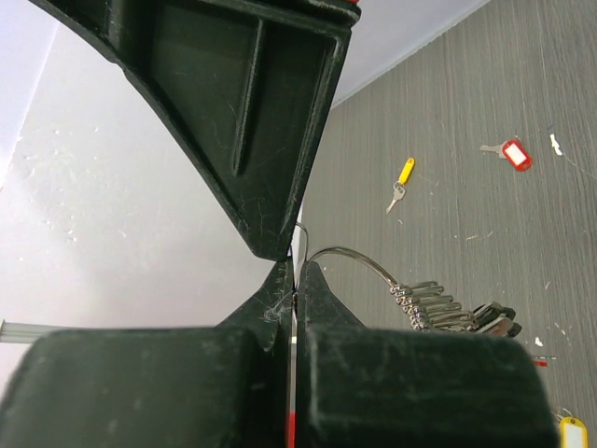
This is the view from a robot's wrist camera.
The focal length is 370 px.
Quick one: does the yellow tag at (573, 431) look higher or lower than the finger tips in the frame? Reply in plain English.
In the frame, the yellow tag at (573, 431) appears lower than the finger tips.
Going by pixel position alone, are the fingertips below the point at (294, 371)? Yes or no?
No.
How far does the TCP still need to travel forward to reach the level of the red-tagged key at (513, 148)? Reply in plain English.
For the fingertips to be even with the red-tagged key at (513, 148), the arm must advance 29.9 cm.
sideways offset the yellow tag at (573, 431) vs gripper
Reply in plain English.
For the fingers to line up with the yellow tag at (573, 431), the hand should shift 27.4 cm right.
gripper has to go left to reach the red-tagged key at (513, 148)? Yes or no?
No
